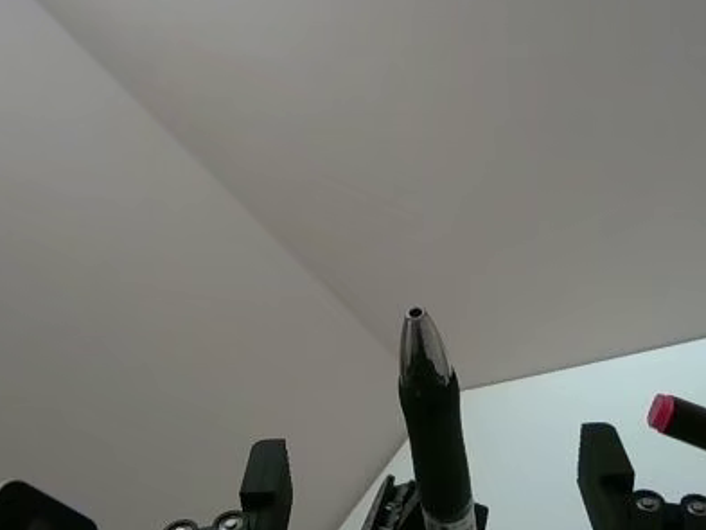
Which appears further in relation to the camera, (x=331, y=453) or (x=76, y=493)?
(x=331, y=453)

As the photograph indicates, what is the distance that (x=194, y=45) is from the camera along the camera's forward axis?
2.356 feet

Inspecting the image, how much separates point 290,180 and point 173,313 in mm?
193

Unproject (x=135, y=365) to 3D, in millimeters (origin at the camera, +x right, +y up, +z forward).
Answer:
(-226, -105, 766)

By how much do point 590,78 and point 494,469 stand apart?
39.5cm

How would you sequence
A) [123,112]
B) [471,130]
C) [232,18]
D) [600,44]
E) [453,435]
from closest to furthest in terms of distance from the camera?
[453,435] → [600,44] → [471,130] → [232,18] → [123,112]

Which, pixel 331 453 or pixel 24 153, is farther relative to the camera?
pixel 331 453

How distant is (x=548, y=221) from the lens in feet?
1.892

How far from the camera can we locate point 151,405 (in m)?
0.766

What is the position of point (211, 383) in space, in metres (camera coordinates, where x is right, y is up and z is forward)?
(-0.154, -0.130, 0.798)

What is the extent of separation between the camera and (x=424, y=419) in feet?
0.434

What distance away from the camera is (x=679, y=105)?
42.0 centimetres

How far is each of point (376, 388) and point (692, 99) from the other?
1.868 feet

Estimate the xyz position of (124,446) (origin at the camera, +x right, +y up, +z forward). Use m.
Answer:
(-0.230, -0.184, 0.746)

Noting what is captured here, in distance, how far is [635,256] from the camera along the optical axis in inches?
21.32

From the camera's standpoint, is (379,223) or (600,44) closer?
(600,44)

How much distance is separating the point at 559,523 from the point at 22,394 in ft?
1.689

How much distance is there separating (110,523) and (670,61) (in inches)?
25.80

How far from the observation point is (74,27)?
0.849m

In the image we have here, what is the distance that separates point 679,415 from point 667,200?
0.274 metres

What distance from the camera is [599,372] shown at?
25.04 inches

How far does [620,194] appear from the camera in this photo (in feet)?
1.661

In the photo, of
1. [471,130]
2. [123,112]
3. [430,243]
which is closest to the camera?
[471,130]
